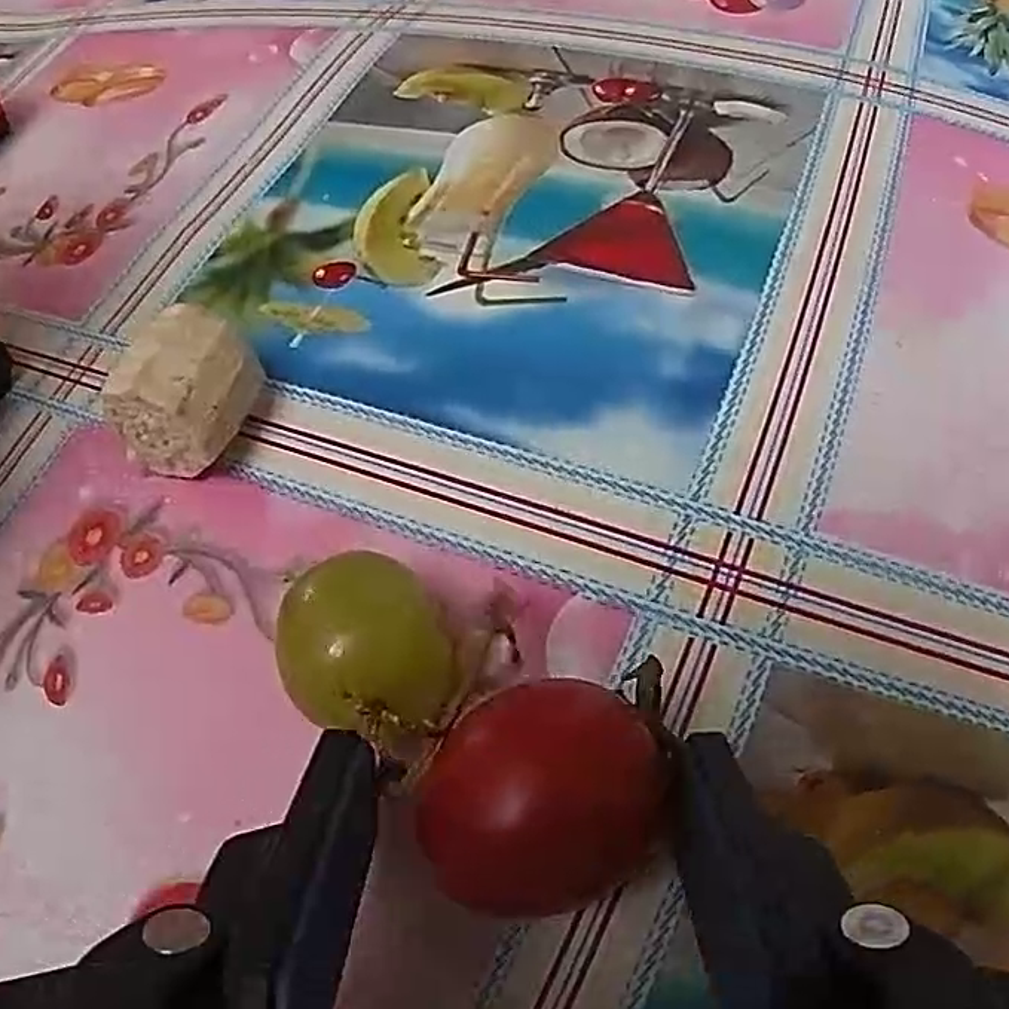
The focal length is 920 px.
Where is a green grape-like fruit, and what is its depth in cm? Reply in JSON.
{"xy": [364, 639], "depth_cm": 12.1}
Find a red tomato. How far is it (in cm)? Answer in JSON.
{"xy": [543, 815], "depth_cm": 10.3}
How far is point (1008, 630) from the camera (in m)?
0.13
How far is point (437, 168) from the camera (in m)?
0.21
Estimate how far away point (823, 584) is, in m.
0.14
